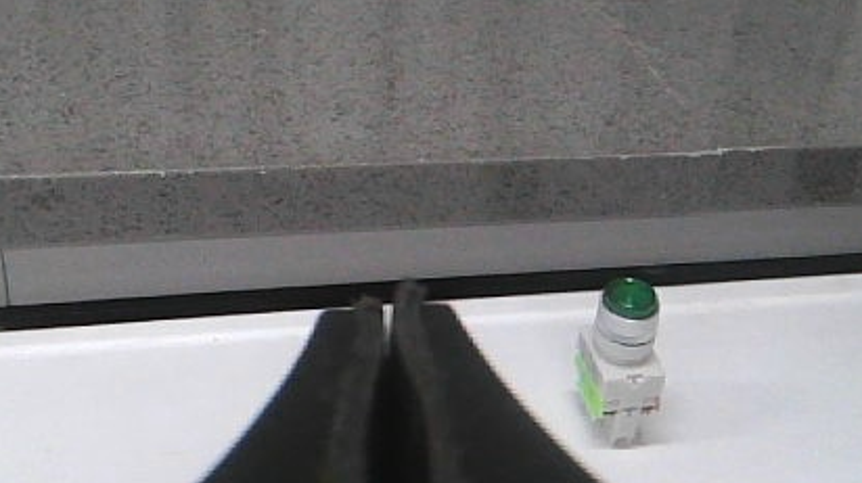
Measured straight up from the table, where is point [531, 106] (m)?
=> 0.094
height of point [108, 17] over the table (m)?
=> 0.095
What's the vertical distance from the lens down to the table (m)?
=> 0.367
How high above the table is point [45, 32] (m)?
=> 0.094
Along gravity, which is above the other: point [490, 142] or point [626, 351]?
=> point [490, 142]
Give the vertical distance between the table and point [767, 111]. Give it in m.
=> 0.094
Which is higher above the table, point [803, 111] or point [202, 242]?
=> point [803, 111]
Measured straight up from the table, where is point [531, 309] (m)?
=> 0.000
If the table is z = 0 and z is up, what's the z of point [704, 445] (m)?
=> 0.000
